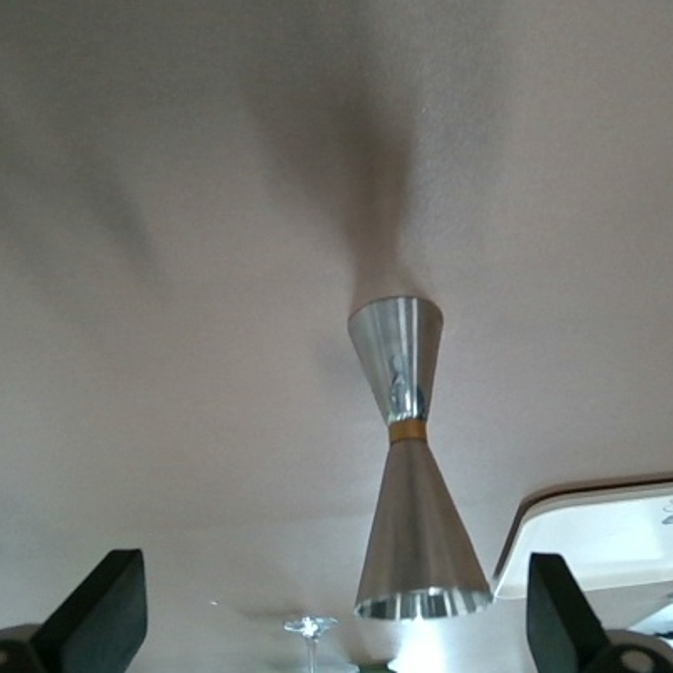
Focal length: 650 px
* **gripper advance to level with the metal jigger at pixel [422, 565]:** 0.037 meters
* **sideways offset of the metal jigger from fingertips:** Right by 0.025 meters
